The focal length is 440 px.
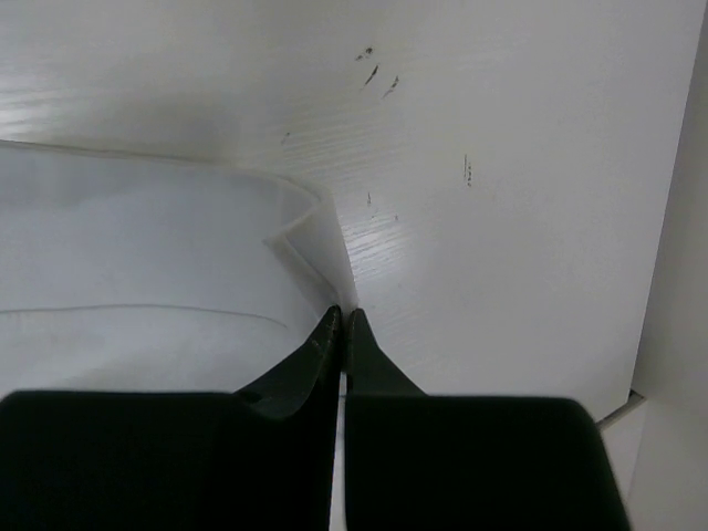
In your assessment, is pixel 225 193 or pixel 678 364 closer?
pixel 225 193

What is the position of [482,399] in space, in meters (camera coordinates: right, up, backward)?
(0.009, -0.011, -0.034)

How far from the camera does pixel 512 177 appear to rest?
0.974 ft

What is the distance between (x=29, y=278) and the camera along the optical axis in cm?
18.3

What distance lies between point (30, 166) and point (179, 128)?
0.193ft

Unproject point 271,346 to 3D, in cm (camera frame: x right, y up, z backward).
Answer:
(-5.3, -4.8, -24.7)

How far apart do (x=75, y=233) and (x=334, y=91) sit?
0.136 m

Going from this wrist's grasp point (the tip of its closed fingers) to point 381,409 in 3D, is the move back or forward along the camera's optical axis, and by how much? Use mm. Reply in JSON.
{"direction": "back", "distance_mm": 116}

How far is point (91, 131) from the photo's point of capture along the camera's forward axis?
17.6 cm

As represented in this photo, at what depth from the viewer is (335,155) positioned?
23.1 cm

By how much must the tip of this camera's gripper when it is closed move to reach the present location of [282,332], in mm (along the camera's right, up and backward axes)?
(-40, -20, -96)

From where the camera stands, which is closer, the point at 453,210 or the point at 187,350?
the point at 187,350

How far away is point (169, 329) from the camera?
0.220 m

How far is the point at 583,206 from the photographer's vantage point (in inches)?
13.56

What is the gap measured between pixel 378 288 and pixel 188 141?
13.9cm

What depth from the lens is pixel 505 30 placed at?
9.97 inches

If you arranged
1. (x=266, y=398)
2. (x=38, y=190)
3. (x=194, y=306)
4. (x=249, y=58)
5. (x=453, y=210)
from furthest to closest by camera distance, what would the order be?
(x=453, y=210) → (x=194, y=306) → (x=249, y=58) → (x=38, y=190) → (x=266, y=398)

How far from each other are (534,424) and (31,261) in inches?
8.44

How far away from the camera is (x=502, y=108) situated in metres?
0.273

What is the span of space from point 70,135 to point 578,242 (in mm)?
349

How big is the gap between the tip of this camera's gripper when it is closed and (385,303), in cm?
13.4

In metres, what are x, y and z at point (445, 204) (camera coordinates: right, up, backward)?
(0.052, 0.037, -0.277)

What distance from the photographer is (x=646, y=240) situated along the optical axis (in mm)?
406

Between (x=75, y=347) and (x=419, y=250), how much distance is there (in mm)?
194

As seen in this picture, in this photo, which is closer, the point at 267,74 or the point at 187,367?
the point at 267,74

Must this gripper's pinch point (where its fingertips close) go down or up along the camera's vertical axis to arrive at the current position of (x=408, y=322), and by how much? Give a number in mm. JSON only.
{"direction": "down", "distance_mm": 22}

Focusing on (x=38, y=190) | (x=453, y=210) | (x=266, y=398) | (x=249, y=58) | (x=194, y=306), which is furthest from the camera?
(x=453, y=210)
